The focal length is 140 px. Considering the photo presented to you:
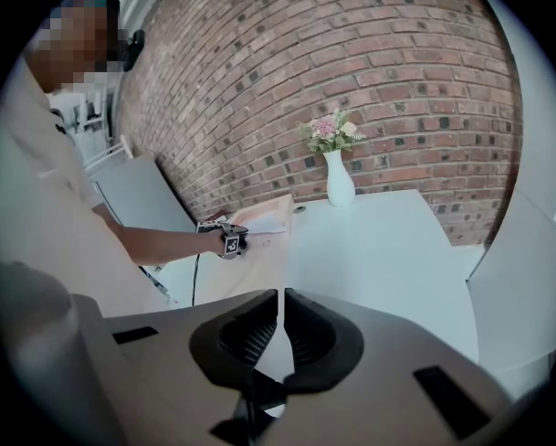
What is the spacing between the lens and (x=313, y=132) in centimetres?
35.6

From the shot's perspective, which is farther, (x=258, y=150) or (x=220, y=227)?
(x=258, y=150)

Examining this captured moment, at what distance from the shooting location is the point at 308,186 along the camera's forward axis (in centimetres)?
63.7

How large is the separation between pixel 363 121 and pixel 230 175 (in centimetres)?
73.0

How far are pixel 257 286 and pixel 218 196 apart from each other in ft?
2.61

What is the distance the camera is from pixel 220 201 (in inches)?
38.81

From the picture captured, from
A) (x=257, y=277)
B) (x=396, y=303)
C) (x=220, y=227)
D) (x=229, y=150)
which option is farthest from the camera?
(x=229, y=150)

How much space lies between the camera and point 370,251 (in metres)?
0.31

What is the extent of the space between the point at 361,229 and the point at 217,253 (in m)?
0.44

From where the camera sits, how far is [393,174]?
1.433ft

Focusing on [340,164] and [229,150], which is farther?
[229,150]

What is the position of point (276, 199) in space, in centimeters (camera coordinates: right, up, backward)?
(-0.9, 11.7, -68.2)

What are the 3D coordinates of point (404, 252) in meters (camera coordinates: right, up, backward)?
(0.303, -0.073, -0.257)

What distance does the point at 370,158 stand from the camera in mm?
447

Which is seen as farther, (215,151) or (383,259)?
(215,151)

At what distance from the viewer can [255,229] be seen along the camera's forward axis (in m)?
0.63

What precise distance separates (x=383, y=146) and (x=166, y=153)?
58.87 inches

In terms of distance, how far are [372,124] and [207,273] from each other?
843 millimetres

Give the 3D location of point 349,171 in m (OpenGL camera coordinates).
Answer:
(0.296, 0.213, -0.513)

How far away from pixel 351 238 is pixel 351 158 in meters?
0.33

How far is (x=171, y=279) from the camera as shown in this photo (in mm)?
584

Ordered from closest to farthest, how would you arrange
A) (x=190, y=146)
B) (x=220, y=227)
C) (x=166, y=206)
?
(x=220, y=227) < (x=190, y=146) < (x=166, y=206)

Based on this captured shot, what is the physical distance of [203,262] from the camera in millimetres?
585
